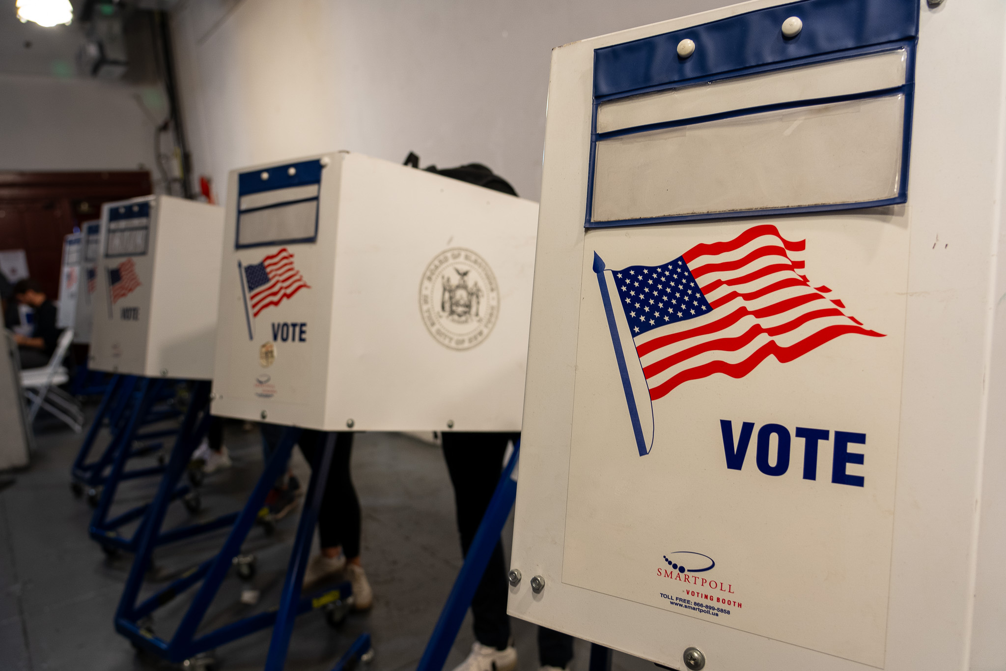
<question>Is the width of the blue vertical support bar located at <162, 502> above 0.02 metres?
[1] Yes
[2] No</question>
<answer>[1] Yes</answer>
